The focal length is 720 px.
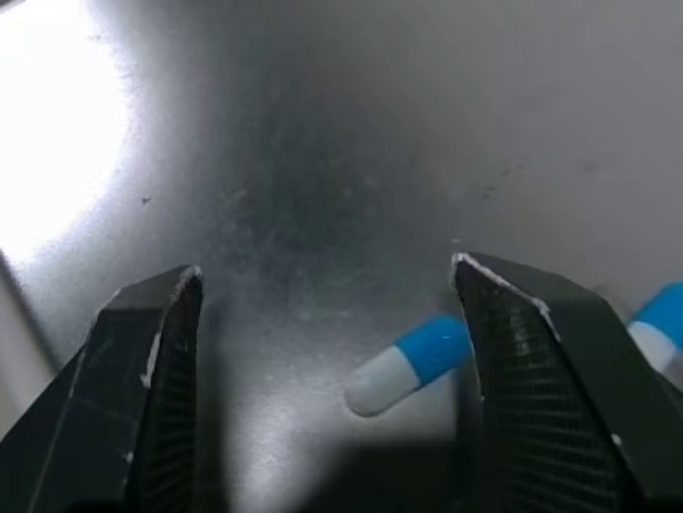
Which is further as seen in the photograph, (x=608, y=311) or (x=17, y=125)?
(x=17, y=125)

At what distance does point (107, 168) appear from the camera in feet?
0.413

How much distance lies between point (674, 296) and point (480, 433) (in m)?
0.037

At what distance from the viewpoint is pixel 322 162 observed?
0.126 metres

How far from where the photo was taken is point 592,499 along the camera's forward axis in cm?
6.7

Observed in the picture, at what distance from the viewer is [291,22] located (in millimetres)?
139

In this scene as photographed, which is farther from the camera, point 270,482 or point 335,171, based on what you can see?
point 335,171

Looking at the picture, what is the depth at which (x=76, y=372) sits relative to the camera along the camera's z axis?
0.078m

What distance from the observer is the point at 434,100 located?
13.2 cm

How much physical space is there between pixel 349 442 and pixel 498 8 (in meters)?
0.087

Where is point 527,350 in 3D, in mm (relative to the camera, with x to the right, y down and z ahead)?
(22, 11, 88)

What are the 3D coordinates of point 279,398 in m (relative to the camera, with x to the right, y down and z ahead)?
(-0.010, 0.021, 0.109)

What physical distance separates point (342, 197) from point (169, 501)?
0.060 meters

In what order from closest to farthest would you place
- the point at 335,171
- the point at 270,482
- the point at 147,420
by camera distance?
the point at 147,420
the point at 270,482
the point at 335,171

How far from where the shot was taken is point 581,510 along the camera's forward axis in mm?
69

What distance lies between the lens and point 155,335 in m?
0.084

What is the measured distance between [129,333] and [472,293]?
53mm

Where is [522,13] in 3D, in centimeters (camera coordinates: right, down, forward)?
(3.4, -4.7, 14.0)

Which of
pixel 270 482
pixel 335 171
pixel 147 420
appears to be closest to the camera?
pixel 147 420

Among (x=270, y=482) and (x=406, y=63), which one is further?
(x=406, y=63)

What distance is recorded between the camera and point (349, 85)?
0.133 metres

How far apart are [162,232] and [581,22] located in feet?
0.288

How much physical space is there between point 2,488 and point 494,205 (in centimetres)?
8.7
